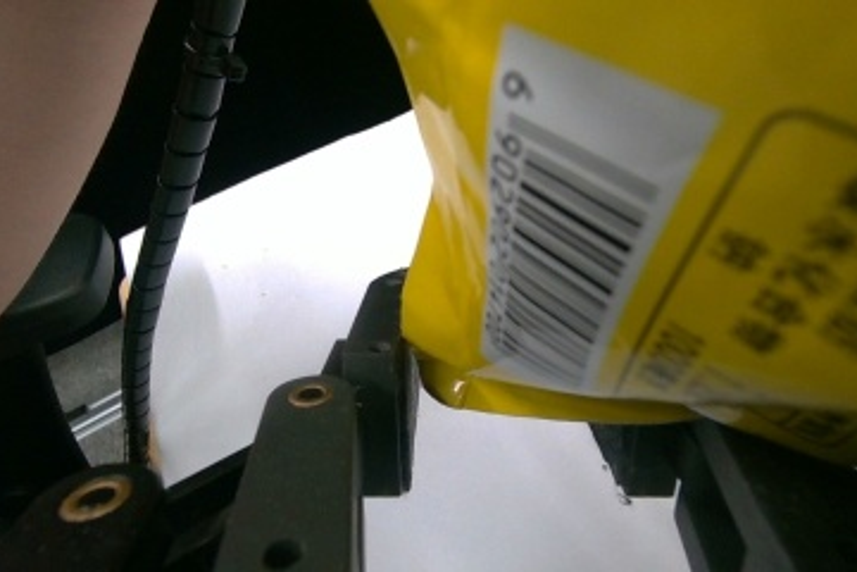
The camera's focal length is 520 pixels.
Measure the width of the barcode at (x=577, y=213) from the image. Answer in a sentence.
Side to side, the width of the barcode at (x=577, y=213) is about 0.014 m.
